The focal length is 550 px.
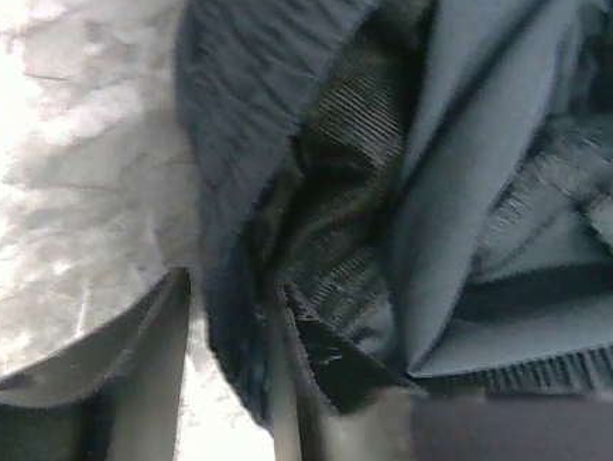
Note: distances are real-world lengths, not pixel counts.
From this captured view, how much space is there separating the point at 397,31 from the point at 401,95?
0.017 m

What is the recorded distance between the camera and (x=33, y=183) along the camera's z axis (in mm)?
129

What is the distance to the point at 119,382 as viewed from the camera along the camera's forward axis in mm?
73

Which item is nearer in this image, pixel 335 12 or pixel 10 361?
pixel 335 12

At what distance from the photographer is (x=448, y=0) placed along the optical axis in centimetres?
14.4

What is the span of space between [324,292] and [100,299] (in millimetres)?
63

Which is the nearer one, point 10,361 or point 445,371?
point 10,361

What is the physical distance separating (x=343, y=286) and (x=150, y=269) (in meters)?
0.055

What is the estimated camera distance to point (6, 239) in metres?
0.130

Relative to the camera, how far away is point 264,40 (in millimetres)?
115

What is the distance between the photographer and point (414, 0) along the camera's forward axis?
0.142 m

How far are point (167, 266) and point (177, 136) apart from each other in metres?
0.039

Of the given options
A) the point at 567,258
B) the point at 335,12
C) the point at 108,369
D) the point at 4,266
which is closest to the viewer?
the point at 108,369

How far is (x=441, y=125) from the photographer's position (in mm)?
156

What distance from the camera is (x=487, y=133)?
15.5 centimetres

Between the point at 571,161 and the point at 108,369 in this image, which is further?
the point at 571,161

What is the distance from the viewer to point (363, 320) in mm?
159

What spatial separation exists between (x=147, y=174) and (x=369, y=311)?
0.072 m

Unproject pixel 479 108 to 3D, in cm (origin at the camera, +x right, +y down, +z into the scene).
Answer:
(4.7, -3.3, 15.4)

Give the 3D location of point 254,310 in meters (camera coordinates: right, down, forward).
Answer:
(-0.015, 0.022, 0.154)

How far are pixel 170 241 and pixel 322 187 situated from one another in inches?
1.81

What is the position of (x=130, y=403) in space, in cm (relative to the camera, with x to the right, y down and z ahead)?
(-2.5, 2.4, 7.6)

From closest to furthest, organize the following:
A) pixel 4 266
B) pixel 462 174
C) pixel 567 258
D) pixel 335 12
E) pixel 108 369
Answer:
1. pixel 108 369
2. pixel 335 12
3. pixel 4 266
4. pixel 462 174
5. pixel 567 258
